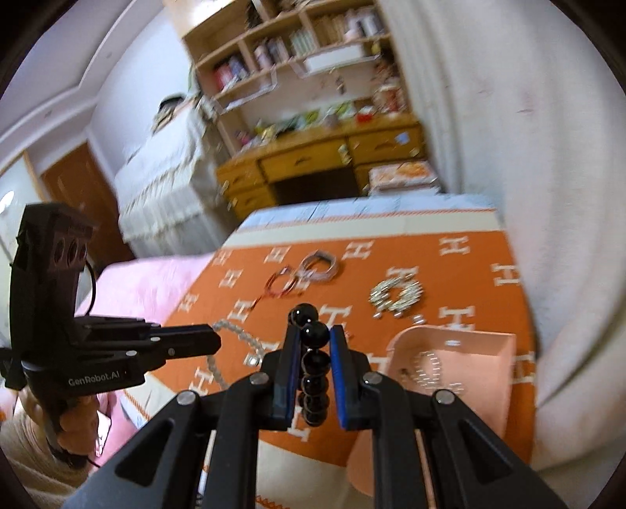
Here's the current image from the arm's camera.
quick check: pixel x=171, y=260 or pixel x=371, y=378 closer to cam?
pixel x=371, y=378
What distance is pixel x=196, y=140 from the camera at? No need to be exact.
roughly 49 inches
Tell me how far into the scene pixel x=276, y=67 sits, measured from the camera. No need to be exact.
roughly 38 inches
What is the distance between the camera and pixel x=347, y=458? No need to be exact.
roughly 7 inches
Pixel x=117, y=246 closer than pixel x=321, y=140? True or false?
false
